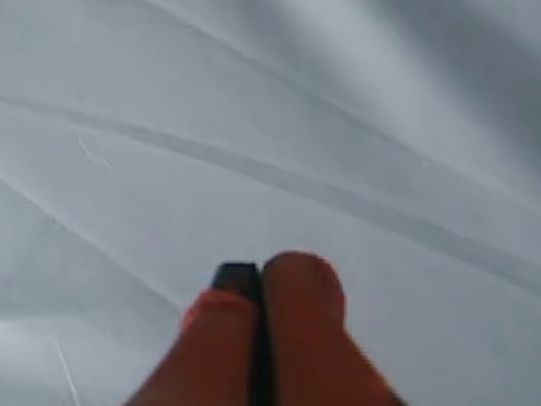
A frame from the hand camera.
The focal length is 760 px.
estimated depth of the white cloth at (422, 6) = 77.5 cm
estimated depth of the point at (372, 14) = 78.0 cm
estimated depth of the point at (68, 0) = 81.0 cm
